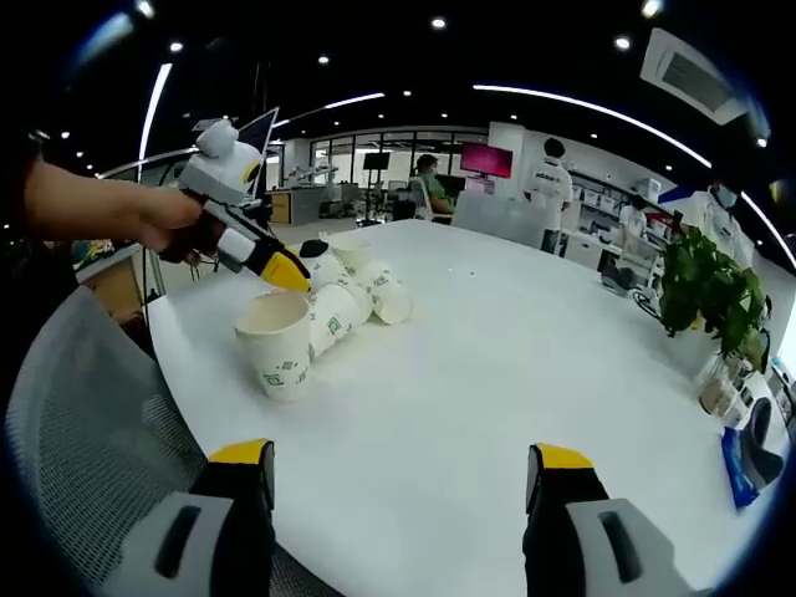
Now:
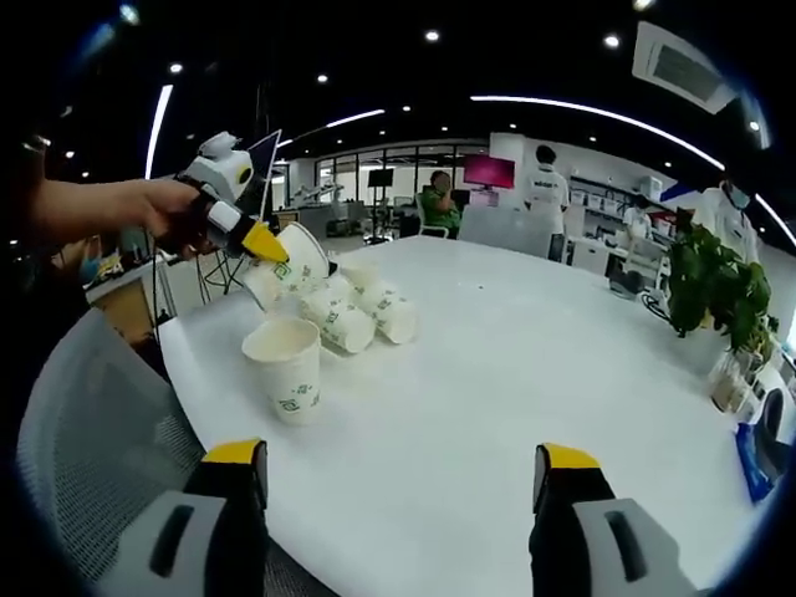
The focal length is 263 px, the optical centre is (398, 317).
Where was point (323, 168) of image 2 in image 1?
[319, 149]
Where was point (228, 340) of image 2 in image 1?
[217, 316]
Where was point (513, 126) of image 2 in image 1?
[514, 117]
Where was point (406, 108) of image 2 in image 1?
[406, 93]
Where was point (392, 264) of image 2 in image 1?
[385, 246]
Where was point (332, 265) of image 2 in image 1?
[324, 245]
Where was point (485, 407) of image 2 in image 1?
[476, 391]
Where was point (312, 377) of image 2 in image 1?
[301, 353]
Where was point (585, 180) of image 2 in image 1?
[582, 176]
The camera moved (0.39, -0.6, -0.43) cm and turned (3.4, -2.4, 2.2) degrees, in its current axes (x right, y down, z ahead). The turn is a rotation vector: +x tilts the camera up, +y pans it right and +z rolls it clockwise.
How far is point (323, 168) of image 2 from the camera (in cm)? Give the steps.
Match in image 1: (319, 149)
Lens distortion: too large to triangulate
Estimated depth ≈ 513.0 cm
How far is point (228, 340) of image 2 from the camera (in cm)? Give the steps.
Match in image 1: (217, 316)
Lens distortion: too large to triangulate
Estimated depth ≈ 36.5 cm
